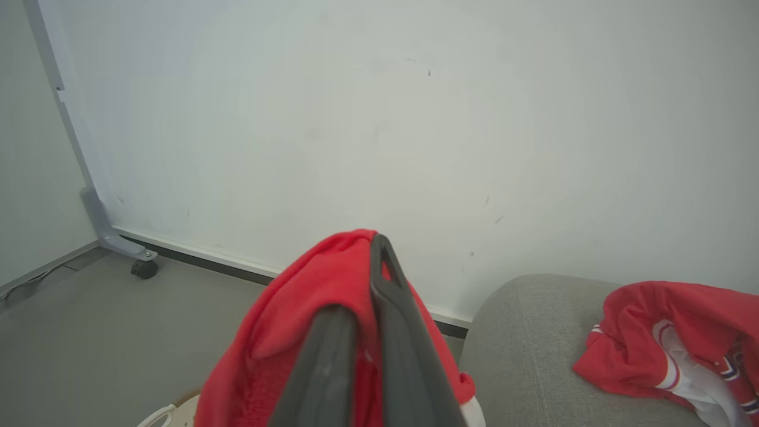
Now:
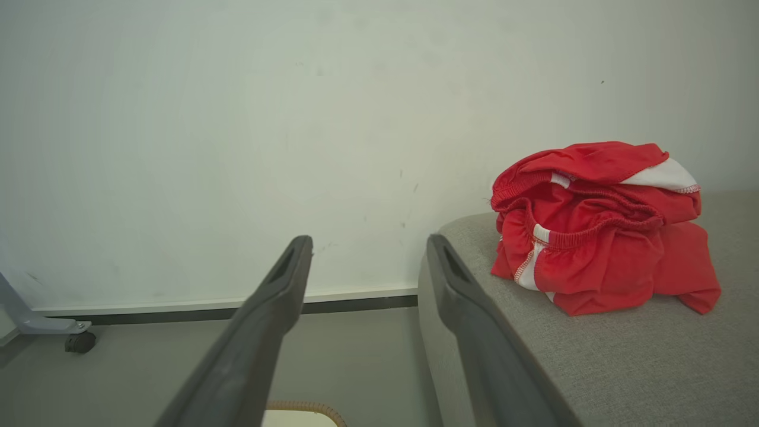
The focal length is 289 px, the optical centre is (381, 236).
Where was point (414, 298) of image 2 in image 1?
[463, 331]
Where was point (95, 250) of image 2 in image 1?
[174, 191]
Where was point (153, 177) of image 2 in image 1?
[239, 138]
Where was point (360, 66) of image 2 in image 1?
[479, 72]
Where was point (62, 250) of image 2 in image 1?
[147, 183]
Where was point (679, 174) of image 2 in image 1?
out of view
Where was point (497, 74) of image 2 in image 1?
[644, 117]
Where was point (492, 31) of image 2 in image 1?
[654, 65]
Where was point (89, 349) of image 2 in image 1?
[150, 276]
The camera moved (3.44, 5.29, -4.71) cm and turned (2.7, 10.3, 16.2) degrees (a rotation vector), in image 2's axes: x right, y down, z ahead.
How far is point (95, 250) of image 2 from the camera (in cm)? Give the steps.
In image 1: (174, 191)
Lens distortion: too large to triangulate
Depth by eye ≈ 68.5 cm
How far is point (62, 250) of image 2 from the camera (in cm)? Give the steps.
In image 1: (147, 183)
Lens distortion: too large to triangulate
Depth by eye ≈ 68.3 cm
